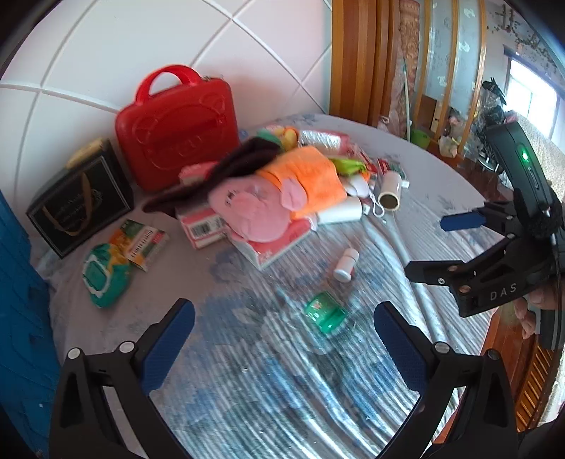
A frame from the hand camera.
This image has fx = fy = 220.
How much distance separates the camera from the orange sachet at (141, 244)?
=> Estimated at 35.4 cm.
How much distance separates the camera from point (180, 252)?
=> Estimated at 36.3 cm.
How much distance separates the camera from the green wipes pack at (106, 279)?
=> Estimated at 28.8 cm.
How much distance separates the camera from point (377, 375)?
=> Estimated at 22.2 cm.
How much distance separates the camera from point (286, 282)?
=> Estimated at 32.2 cm.
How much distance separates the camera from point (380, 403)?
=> Estimated at 19.5 cm.
